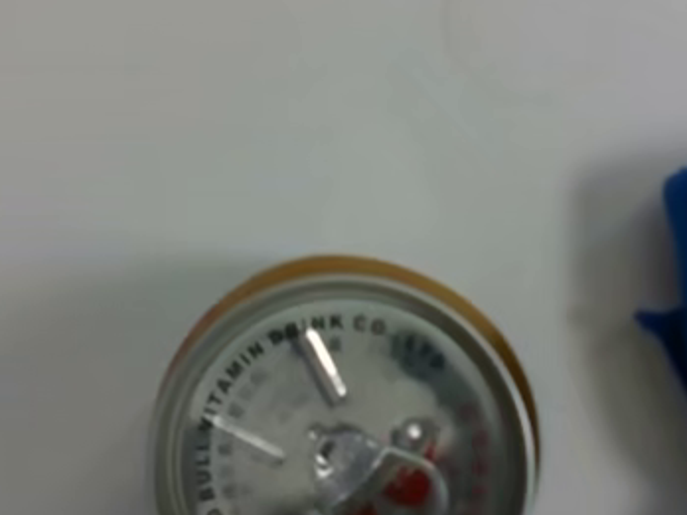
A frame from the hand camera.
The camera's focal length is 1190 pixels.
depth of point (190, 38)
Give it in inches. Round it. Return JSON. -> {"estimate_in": 10}
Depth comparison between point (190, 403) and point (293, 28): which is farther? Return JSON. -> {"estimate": "point (293, 28)"}
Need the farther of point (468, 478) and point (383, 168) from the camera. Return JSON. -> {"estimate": "point (383, 168)"}
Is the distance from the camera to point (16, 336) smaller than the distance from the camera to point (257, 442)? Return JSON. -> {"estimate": false}
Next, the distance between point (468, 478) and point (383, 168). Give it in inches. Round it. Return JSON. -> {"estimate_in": 4}
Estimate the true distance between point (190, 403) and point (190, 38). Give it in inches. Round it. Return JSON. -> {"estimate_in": 4}
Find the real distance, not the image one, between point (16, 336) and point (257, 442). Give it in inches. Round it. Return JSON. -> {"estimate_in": 4}
